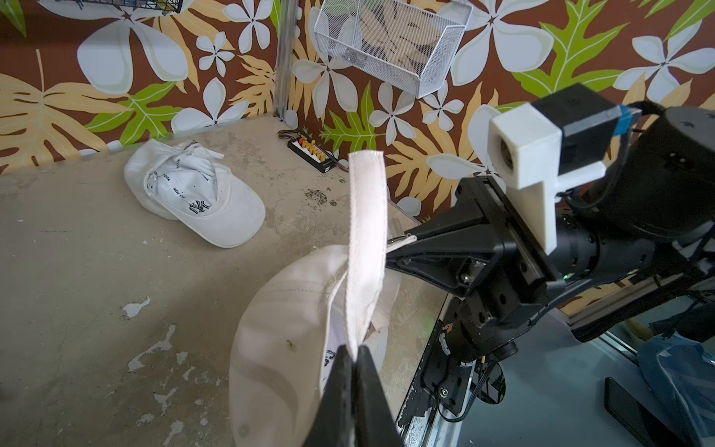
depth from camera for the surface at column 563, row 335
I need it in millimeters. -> 578 millimeters
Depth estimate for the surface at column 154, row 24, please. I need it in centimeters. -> 48.9 centimeters
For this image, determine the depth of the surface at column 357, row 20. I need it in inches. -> 24.0 inches
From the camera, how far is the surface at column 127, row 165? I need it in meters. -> 0.445 meters
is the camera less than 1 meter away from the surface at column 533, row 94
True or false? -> true
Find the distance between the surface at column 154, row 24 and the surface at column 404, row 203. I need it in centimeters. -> 68.5 centimeters
